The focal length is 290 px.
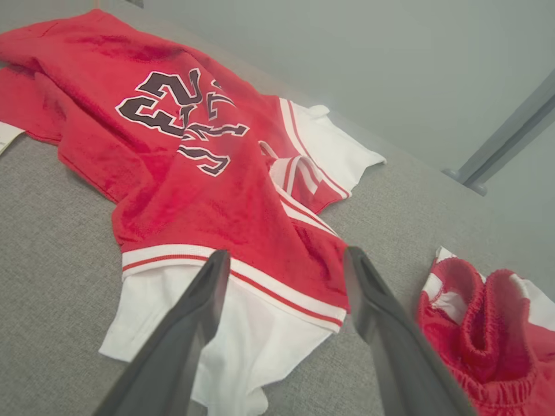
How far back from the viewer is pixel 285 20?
0.613m

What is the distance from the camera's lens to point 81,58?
0.292m

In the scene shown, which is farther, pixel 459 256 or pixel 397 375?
pixel 459 256

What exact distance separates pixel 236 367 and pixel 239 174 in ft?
0.411

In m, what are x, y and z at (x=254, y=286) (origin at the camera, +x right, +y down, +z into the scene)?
(-0.015, 0.051, 0.186)

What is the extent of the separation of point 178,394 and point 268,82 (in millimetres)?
402

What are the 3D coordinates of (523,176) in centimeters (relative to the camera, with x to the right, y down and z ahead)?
(51.8, -6.6, 58.5)

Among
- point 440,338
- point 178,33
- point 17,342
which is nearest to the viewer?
point 17,342

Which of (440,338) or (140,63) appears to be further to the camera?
(140,63)

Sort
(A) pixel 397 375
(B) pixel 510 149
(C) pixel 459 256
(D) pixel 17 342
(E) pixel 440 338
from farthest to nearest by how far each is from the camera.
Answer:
(B) pixel 510 149 > (C) pixel 459 256 > (E) pixel 440 338 > (D) pixel 17 342 > (A) pixel 397 375

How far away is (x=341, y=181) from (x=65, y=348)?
0.837 ft

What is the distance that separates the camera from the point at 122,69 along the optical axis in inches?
11.97

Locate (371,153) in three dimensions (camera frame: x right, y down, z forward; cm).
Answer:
(11.4, -6.6, 34.6)

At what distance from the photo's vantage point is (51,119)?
0.792ft

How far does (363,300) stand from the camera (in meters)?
0.081

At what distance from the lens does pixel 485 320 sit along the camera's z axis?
0.675 ft

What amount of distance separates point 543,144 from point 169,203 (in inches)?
26.95

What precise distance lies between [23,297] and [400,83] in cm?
65.7

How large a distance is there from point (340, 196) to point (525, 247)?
0.246 meters

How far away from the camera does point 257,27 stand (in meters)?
0.653

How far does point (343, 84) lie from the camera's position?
25.20 inches

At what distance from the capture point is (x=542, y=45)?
1.451 feet

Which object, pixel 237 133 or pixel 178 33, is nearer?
pixel 237 133
